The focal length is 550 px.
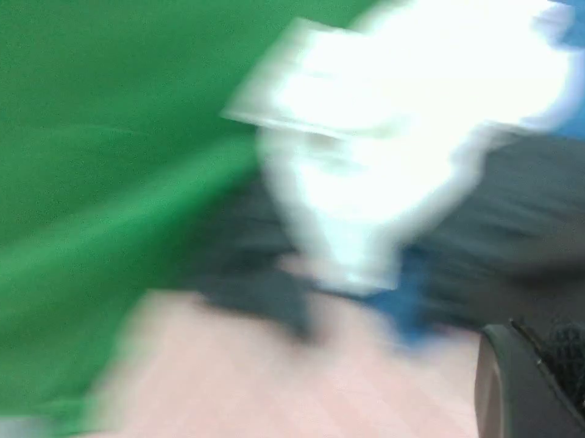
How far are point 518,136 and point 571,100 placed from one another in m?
0.053

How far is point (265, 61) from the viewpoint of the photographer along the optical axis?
540 mm

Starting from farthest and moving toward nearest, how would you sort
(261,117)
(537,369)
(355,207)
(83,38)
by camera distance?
(261,117) > (355,207) > (83,38) > (537,369)

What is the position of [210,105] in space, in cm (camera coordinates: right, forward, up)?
(-7.8, 53.5, 10.9)

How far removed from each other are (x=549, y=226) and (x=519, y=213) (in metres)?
0.025

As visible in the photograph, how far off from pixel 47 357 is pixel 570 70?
0.581 meters

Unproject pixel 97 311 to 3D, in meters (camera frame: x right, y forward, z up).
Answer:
(-0.207, 0.601, -0.099)

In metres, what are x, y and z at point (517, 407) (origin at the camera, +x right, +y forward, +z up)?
(0.035, 0.083, -0.029)

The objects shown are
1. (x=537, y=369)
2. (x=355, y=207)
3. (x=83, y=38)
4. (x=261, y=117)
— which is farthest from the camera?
(x=261, y=117)

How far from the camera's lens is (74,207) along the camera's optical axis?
51.5cm

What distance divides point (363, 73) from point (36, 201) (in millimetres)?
323

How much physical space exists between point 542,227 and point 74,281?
43.5cm

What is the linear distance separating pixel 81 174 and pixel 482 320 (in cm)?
36.4

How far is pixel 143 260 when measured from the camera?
1.952 feet

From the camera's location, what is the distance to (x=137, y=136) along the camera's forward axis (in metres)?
0.510

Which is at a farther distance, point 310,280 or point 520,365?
point 310,280

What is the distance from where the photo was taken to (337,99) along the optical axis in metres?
0.540

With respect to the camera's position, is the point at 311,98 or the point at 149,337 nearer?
the point at 311,98

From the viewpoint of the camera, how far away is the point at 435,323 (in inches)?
17.22

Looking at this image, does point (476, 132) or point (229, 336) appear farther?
point (229, 336)

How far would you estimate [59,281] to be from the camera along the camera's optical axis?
549mm

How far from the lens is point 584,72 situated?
45.4cm

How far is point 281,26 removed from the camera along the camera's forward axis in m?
0.526
